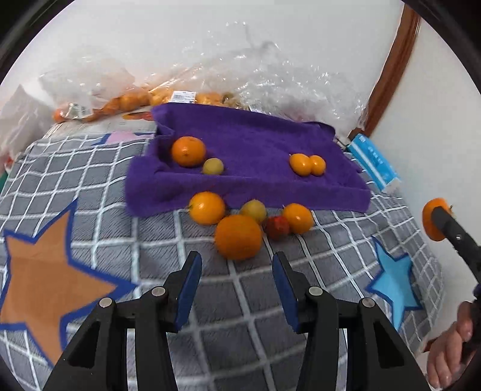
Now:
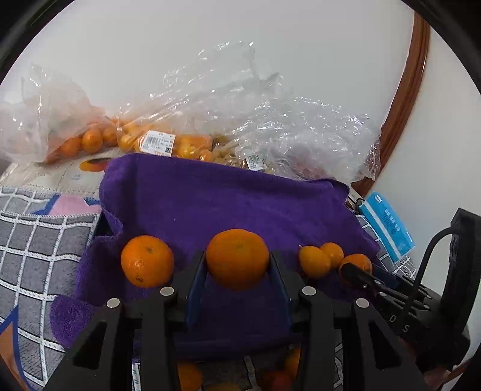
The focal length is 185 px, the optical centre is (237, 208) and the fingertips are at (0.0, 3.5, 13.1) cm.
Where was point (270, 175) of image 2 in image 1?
[267, 115]
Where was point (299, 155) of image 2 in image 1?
[289, 103]
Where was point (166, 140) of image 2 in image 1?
[189, 96]
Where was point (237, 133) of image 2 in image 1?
[241, 90]
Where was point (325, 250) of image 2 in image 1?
[311, 159]
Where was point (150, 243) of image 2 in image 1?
[191, 138]
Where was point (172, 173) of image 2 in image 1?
[198, 112]
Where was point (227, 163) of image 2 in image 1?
[236, 108]
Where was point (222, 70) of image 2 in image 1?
[226, 44]
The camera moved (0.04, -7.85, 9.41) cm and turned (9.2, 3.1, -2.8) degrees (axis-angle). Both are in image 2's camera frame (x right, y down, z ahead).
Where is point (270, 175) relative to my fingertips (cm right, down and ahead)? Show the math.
Match in image 1: (267, 115)
Lens distortion: too large to triangulate
Estimated depth ~ 26.6 cm
Right of the camera ~ 4.9 cm
Down from the camera ~ -4.8 cm
From the fingertips = (right, down, depth) - fingertips = (4.9, -4.8, 26.6) - (0.0, 3.5, 13.1) = (4.9, -8.3, 13.5) cm
Between the fingers? no
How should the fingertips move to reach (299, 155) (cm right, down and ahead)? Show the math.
Match in image 1: (289, 103)
Lens distortion: too large to triangulate
Estimated depth ~ 29.4 cm
Right of the camera ~ 10.6 cm
Down from the camera ~ -9.0 cm
From the fingertips = (right, down, depth) - fingertips = (10.6, -9.0, 29.4) - (0.0, 3.5, 13.1) = (10.6, -12.5, 16.3) cm
Between the fingers? no
